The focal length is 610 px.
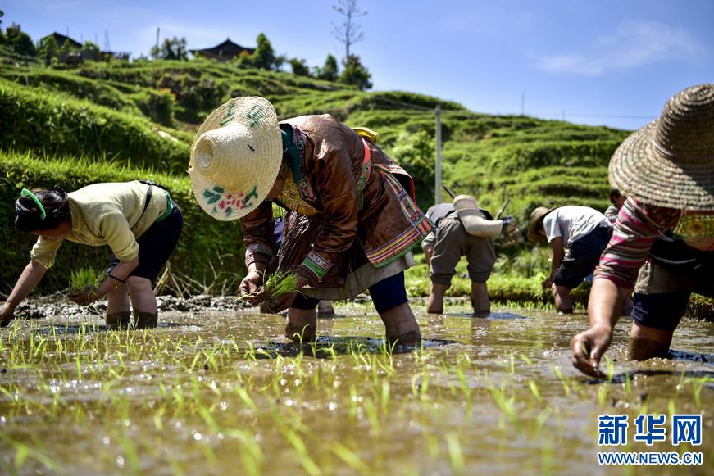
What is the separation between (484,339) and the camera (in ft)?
13.9

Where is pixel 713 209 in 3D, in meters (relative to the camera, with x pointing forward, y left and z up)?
(2.29, -1.33, 0.11)

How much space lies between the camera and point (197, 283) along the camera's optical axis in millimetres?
7973

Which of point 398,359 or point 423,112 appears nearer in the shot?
point 398,359

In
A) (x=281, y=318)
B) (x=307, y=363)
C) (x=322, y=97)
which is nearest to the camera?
(x=307, y=363)

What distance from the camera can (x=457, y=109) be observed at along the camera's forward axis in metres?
35.0

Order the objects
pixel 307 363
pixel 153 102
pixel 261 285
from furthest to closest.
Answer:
pixel 153 102 → pixel 261 285 → pixel 307 363

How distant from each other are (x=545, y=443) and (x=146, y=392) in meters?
1.50

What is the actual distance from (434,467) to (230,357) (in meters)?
1.84

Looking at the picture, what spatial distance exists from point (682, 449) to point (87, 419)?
6.05 feet

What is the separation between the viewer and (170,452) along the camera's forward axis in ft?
5.64

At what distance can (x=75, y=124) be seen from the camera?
10861 mm

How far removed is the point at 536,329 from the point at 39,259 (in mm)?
4042

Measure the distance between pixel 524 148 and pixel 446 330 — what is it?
652 inches

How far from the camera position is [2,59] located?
33781 mm

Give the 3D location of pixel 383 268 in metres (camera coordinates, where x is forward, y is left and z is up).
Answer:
(3.60, -0.15, -0.18)

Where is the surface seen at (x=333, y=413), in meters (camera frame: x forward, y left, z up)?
(2.09, 0.08, -0.60)

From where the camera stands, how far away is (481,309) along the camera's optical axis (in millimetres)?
7063

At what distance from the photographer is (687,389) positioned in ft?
7.82

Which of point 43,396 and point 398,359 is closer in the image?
point 43,396

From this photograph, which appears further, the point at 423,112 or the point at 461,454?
the point at 423,112

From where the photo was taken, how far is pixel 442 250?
23.3 feet

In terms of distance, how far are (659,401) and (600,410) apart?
28 centimetres
